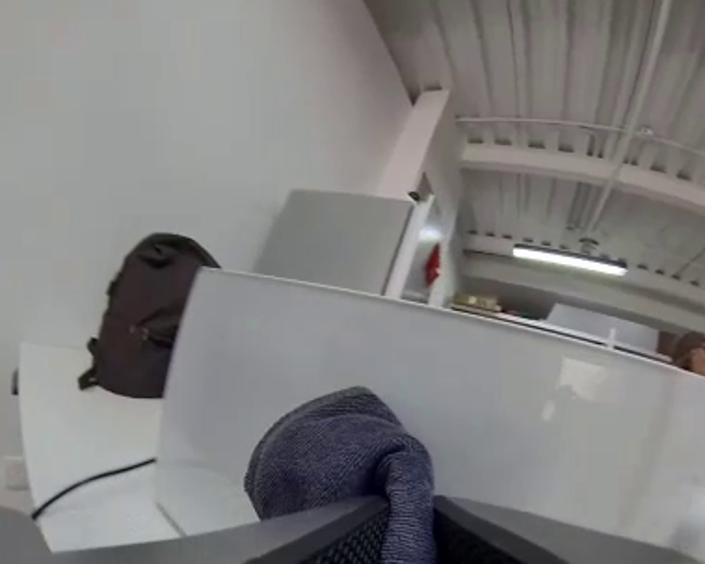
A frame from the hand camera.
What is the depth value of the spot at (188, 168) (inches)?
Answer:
Approx. 34.8in.
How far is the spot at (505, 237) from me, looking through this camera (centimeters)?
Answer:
Approx. 336.2cm.
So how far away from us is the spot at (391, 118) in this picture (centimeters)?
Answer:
Approx. 174.9cm.
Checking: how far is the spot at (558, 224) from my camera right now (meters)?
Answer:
Approx. 2.616m.
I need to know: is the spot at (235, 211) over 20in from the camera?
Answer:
Yes.
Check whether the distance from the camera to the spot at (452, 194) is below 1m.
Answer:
No.
